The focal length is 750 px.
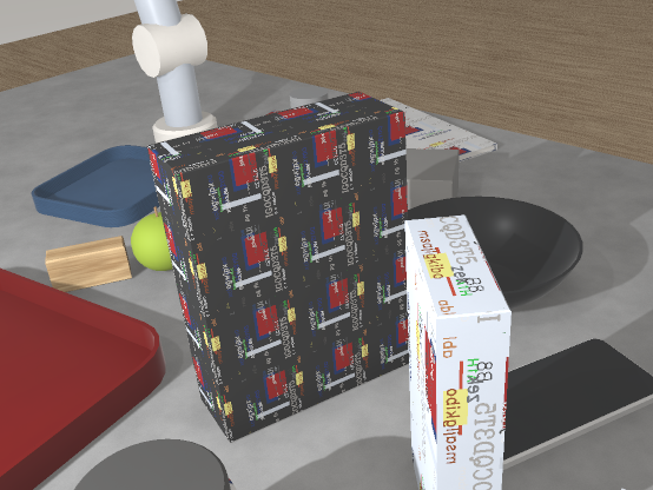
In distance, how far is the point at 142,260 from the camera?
737 millimetres

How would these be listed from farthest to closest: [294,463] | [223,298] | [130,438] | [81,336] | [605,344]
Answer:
[81,336], [605,344], [130,438], [294,463], [223,298]

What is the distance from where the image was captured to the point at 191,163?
445 millimetres

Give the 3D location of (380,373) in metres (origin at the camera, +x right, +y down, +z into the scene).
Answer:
(0.042, 0.102, 0.585)

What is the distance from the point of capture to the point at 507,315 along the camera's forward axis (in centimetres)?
33.6

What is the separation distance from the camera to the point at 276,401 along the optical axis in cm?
54.1

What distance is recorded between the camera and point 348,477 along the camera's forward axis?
0.50 meters

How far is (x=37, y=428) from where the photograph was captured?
56.2 cm

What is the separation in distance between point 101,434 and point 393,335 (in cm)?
23.0

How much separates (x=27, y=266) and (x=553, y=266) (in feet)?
1.74

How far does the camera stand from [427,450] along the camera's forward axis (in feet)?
1.36

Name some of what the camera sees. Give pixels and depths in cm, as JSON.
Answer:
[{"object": "phone", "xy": [571, 397], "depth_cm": 53.6}, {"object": "box", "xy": [289, 255], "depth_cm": 49.5}, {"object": "block", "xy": [88, 264], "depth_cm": 73.0}]

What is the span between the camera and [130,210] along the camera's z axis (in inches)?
33.50

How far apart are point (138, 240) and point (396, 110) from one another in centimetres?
33.7

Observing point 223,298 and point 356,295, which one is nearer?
point 223,298

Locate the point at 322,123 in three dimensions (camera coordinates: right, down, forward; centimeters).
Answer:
(-0.3, -7.9, 48.8)

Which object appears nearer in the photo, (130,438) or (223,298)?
(223,298)

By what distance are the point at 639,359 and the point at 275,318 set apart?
291mm
